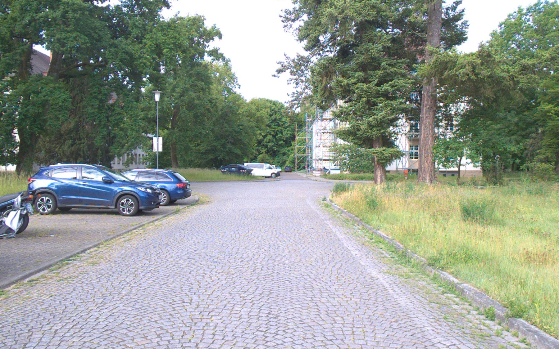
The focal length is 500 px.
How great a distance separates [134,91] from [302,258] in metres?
38.3

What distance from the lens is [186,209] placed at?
19889mm

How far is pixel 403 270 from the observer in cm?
817

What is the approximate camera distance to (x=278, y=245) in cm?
990

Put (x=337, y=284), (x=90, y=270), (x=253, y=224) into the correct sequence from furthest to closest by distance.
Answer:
(x=253, y=224)
(x=90, y=270)
(x=337, y=284)

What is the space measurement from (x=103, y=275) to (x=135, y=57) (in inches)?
1185

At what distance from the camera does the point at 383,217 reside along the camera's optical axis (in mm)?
13665

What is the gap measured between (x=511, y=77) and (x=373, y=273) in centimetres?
1998

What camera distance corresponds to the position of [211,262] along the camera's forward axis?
313 inches

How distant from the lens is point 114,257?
28.7ft

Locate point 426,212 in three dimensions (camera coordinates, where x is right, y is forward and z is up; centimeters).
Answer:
(406, 1385, -101)

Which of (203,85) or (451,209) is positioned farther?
(203,85)

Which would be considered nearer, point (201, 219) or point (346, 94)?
point (201, 219)

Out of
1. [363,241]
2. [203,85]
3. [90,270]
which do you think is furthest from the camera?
[203,85]

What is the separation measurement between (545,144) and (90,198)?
110 feet

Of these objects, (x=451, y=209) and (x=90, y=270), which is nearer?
(x=90, y=270)

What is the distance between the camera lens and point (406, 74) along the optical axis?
28181mm

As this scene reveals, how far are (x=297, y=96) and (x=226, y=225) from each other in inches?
811

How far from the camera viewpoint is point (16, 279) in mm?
7311

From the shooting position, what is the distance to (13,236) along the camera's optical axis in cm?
1096

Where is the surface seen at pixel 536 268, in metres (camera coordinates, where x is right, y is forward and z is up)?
(3.40, 6.62, -1.19)

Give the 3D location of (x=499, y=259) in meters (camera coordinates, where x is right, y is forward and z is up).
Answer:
(3.11, 7.07, -1.14)

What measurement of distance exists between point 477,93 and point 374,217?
46.9 feet
